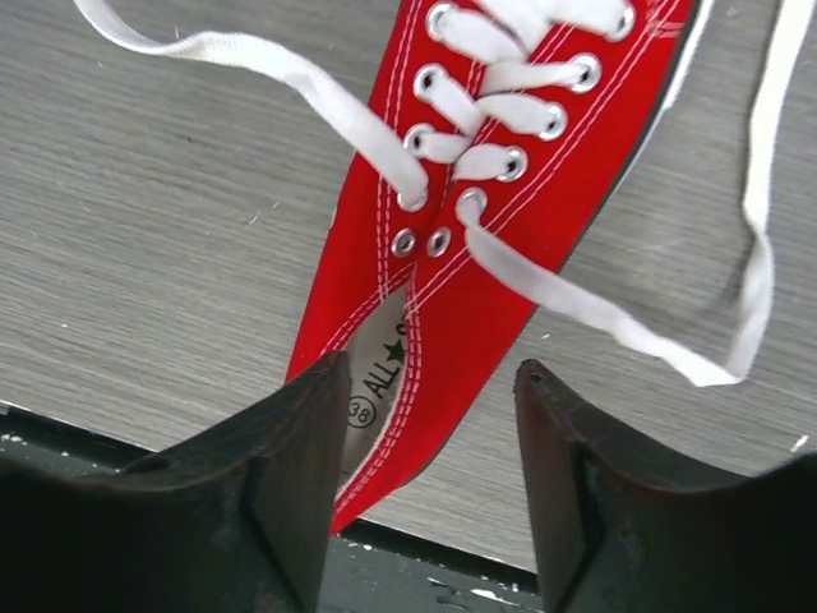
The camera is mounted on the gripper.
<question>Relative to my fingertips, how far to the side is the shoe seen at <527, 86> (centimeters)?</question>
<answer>Right 2.6 centimeters.</answer>
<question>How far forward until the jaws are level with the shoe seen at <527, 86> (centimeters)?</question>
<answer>Approximately 6.0 centimeters.</answer>
